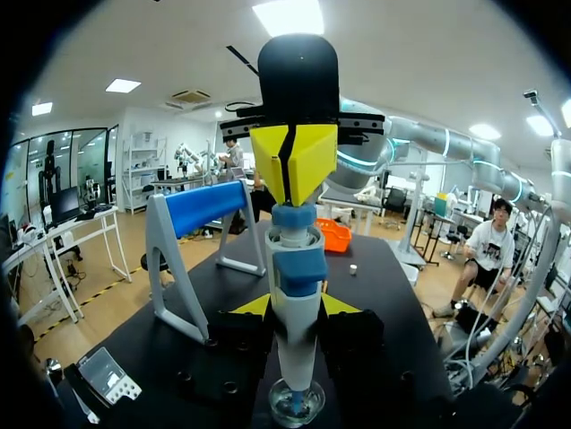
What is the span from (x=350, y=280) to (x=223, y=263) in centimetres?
40.2

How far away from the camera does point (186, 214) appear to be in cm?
29.0

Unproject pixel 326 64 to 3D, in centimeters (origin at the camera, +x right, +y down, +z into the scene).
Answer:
(3.2, -12.6, 12.0)

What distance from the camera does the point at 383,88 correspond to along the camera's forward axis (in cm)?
238.0

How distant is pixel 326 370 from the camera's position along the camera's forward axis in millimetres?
246

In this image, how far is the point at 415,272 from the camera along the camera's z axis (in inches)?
58.63

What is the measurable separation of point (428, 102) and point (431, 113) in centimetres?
52.6

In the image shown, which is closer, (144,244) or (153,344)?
(153,344)

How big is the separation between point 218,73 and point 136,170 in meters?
2.72

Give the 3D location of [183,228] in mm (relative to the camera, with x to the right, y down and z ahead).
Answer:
(-167, 21, 278)

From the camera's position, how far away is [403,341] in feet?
0.94

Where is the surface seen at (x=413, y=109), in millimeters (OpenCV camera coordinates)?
(2553, -2180, 2786)

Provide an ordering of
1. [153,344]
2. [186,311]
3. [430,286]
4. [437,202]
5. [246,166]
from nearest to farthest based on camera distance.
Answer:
[153,344] < [186,311] < [430,286] < [437,202] < [246,166]

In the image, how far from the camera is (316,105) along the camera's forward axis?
0.444ft

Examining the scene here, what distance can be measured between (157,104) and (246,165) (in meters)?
3.40

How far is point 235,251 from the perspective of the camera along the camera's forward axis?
668mm

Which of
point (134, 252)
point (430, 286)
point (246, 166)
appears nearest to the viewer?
point (430, 286)

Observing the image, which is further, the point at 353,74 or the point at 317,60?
the point at 353,74

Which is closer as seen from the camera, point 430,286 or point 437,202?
point 430,286

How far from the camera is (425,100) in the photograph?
2.21 m

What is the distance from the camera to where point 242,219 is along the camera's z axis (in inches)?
124.79

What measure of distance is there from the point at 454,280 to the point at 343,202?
1960mm

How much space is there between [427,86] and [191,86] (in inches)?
159.24
